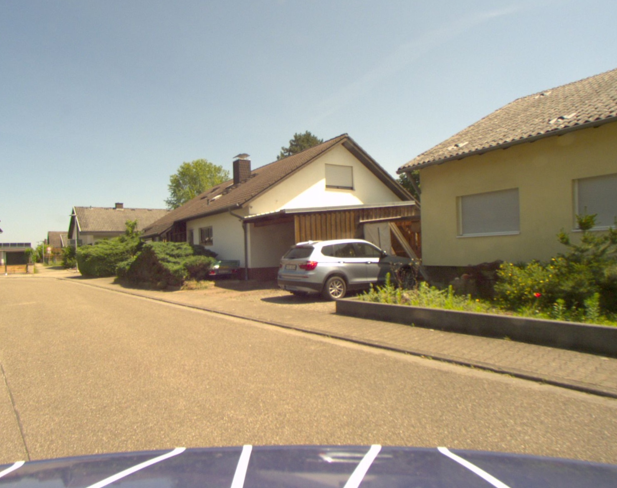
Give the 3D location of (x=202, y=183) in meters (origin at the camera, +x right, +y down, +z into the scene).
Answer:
(-19.84, -10.97, 67.46)

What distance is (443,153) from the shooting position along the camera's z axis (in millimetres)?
12946

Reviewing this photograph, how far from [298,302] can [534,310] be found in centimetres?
566

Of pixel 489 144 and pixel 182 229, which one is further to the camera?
pixel 182 229

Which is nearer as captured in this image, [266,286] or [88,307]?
[88,307]

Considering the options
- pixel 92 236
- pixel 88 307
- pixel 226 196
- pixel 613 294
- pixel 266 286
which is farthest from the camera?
pixel 92 236

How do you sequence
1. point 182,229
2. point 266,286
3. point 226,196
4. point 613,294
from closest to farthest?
point 613,294
point 266,286
point 226,196
point 182,229

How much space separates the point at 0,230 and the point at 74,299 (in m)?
74.3

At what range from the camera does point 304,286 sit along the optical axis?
1017 centimetres

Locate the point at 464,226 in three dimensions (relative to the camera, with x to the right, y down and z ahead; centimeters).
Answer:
(442, -48, 1214)

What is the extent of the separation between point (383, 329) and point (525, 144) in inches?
228

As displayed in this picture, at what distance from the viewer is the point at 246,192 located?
18.2 metres

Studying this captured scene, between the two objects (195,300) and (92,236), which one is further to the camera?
(92,236)

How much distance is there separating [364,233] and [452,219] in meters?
3.88

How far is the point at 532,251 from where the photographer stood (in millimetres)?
10630

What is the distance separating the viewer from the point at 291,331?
24.9ft

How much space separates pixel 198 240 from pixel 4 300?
10.1 metres

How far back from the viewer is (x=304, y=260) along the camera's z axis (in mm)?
10424

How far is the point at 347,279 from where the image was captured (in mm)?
10713

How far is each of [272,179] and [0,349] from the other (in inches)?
517

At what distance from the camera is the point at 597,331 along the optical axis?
6.73 metres

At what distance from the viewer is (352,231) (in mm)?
15418

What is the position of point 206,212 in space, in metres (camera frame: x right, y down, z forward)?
(-5.27, -1.56, 18.50)
